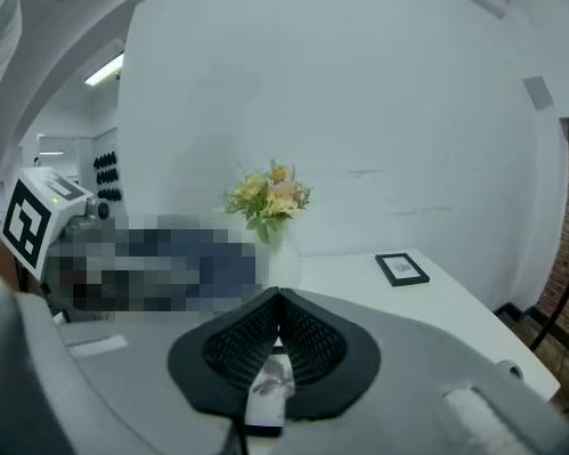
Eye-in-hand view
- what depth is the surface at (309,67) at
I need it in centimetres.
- 41.3cm.
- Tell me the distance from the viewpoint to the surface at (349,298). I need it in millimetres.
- 396mm.
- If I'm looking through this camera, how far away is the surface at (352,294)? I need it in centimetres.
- 40.4cm.
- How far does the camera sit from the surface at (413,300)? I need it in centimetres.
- 34.4cm.
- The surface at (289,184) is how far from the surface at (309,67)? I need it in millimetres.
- 424mm.
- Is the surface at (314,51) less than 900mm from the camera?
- Yes.
